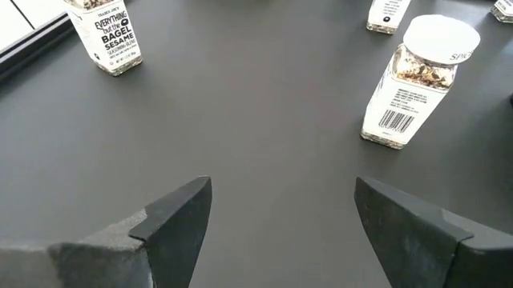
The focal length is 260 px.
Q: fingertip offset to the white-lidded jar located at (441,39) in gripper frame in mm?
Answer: Right: 115 mm, up: 65 mm, forward: 95 mm
